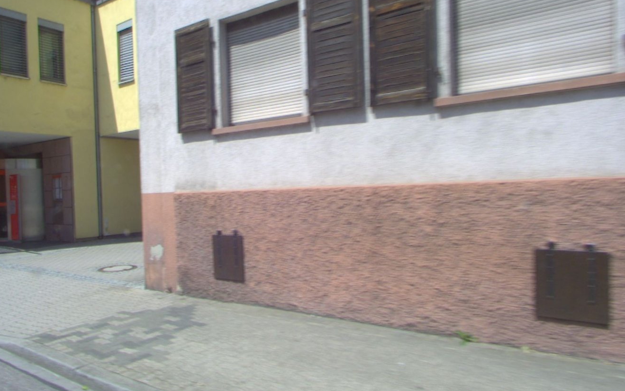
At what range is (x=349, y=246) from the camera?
5043 millimetres

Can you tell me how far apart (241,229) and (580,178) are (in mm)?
3604

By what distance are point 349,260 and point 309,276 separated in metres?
0.56

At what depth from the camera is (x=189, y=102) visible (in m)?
6.23

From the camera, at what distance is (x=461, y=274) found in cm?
445

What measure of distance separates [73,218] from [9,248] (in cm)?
182

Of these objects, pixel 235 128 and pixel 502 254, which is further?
pixel 235 128

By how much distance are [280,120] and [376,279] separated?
85.9 inches

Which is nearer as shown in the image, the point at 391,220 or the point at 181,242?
the point at 391,220

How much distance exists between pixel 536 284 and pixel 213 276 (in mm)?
3787

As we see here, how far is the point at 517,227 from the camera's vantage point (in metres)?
4.20

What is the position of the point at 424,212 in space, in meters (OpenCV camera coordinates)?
(1.08, 0.15, 4.62)

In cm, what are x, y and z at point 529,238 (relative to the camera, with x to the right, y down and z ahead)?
(183, 35, 415)

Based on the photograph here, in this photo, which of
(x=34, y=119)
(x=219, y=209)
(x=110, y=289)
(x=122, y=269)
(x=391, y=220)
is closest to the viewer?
(x=391, y=220)

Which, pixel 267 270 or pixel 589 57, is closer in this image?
pixel 589 57

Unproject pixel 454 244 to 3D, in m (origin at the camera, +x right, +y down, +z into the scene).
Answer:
(1.31, 0.44, 4.48)

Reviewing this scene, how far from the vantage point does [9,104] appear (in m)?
11.7

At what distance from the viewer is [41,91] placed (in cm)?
1241

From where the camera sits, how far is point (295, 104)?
560 cm

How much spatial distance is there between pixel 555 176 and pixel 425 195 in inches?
42.7

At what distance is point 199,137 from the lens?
6264 mm

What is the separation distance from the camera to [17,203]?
13255 mm

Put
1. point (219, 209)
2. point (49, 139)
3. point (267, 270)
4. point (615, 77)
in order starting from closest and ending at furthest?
point (615, 77)
point (267, 270)
point (219, 209)
point (49, 139)
